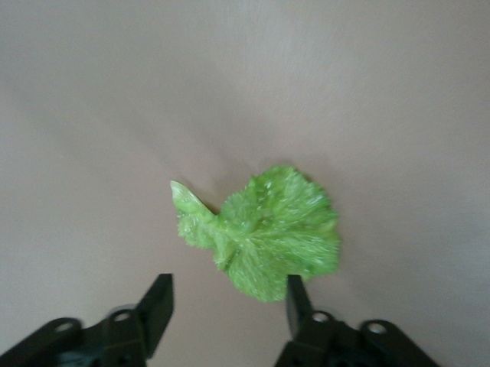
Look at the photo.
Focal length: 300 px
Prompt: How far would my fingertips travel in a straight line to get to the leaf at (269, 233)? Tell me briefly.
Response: The Euclidean distance from the gripper fingertips to the leaf at (269, 233) is 0.112 m.

